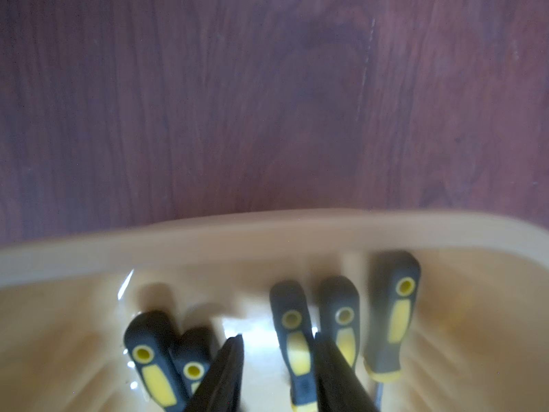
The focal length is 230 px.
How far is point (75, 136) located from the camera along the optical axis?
0.096 meters

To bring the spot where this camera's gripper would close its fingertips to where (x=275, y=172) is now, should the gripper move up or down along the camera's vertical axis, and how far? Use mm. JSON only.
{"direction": "up", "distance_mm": 66}

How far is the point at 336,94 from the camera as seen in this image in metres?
0.096

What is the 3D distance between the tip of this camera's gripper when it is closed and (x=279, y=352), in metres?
0.024

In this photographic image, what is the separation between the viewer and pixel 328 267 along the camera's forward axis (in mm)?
103

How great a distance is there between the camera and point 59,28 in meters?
0.089

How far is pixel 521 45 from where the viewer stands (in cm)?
9.5

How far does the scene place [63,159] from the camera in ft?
0.320

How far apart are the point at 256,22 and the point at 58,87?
0.081 metres

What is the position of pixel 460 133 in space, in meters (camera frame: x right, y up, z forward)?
(0.084, 0.030, 0.101)

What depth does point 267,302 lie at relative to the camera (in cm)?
10.6

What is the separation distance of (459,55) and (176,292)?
0.506 ft

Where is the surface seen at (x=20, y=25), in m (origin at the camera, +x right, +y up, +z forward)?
(-0.094, 0.062, 0.089)

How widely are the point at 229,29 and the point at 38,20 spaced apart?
69mm

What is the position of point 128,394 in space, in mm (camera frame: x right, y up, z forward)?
(-71, -86, 112)

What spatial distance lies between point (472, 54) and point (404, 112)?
35 mm

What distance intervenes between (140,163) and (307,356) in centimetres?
10.4

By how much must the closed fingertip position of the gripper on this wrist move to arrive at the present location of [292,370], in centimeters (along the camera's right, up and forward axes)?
(0.5, -1.5, 0.5)

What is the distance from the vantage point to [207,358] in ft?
0.319

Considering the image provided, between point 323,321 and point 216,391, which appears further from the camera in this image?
point 323,321

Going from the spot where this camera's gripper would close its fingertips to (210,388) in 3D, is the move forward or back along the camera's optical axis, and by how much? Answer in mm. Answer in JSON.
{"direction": "back", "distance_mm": 30}

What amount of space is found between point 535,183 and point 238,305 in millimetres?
151

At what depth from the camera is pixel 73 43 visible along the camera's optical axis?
0.296 ft

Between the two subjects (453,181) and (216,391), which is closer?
(216,391)
